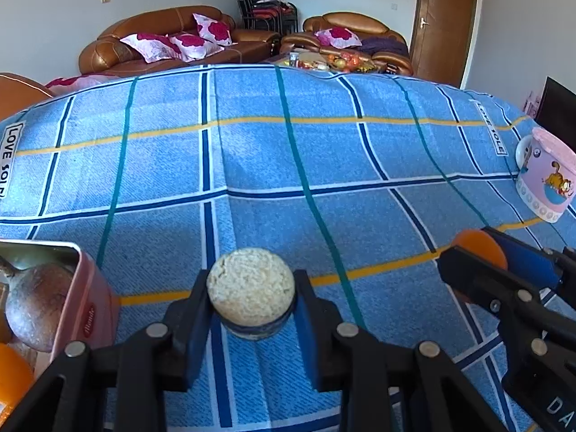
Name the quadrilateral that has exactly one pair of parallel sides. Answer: It is called a trapezoid, or a trapezium in British English.
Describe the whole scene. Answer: A table covered with a blue checked cloth fills most of the view, with black gripper jaws holding a round, pale, bumpy-topped object over it. A pink container with round items inside is on the left, and a pink cup with a cartoon design stands on the right. Behind the table are brown leather sofas with pink and white cushions, and a brown door.
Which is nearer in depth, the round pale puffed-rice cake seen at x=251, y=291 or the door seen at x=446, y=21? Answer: The round pale puffed-rice cake is closer to the camera.
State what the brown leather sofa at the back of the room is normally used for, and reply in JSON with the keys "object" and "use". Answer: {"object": "sofa", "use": "sitting and relaxing"}
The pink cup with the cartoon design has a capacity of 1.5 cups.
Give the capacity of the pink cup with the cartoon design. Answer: The pink cup has a capacity of 1.5 cups.
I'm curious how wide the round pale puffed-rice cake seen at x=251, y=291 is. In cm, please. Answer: Looks like 3.3 centimeters.
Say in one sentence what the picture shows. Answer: A black gripper holds a round, pale object over a table with a blue checked cloth in a living room.
